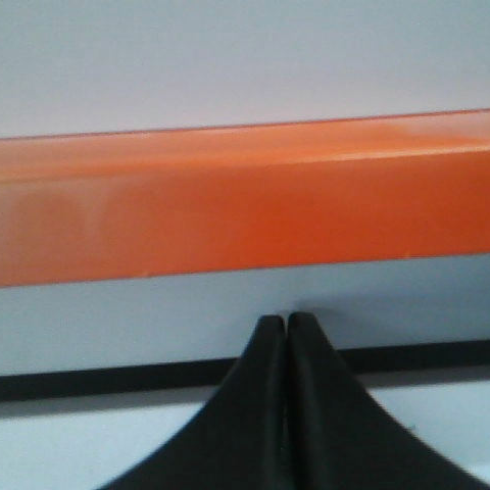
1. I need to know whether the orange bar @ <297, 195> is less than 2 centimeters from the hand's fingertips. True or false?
False.
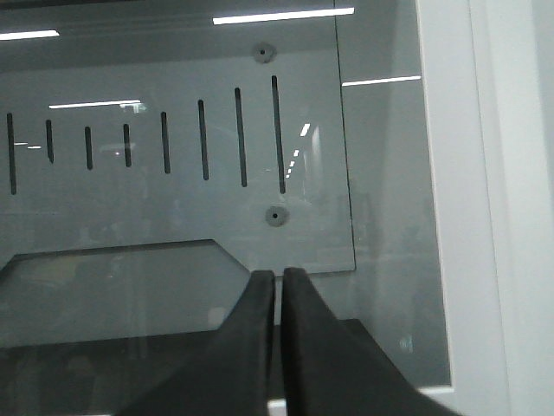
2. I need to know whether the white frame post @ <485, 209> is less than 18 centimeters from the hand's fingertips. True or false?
False.
